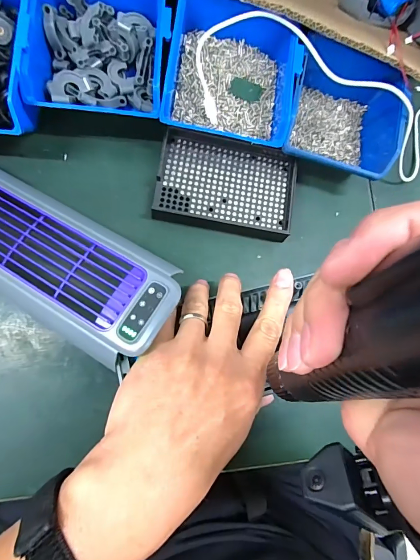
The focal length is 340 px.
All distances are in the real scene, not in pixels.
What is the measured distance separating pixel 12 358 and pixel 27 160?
0.613 feet

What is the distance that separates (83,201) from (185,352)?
0.197 m

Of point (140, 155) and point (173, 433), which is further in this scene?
point (140, 155)

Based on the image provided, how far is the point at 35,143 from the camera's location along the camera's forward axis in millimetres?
339

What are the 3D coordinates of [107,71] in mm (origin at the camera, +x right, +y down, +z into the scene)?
(-102, -207, 338)

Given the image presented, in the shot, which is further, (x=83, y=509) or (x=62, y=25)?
(x=62, y=25)

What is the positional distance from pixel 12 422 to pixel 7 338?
0.228ft

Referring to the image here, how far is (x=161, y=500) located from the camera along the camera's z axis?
17.1cm

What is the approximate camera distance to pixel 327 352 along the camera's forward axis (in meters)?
0.113

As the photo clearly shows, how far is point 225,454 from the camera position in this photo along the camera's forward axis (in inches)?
7.83

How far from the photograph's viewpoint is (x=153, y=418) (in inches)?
7.54

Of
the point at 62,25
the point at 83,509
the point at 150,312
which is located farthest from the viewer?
the point at 62,25

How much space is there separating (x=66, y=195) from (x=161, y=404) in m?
0.229

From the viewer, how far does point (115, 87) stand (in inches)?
13.19

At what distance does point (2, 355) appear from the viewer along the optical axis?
0.963ft

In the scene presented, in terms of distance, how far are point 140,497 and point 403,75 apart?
408 millimetres

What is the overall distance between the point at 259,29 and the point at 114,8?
145 mm

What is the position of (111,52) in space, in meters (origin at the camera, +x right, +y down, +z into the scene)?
(-0.096, -0.222, 0.333)

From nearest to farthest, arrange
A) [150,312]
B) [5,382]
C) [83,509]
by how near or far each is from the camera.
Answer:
[83,509], [150,312], [5,382]

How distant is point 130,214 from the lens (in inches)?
13.08

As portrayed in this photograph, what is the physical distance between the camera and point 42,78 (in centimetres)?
31.8

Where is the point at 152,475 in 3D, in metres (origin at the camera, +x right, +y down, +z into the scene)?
(-0.030, 0.101, 0.173)

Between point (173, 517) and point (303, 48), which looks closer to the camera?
point (173, 517)
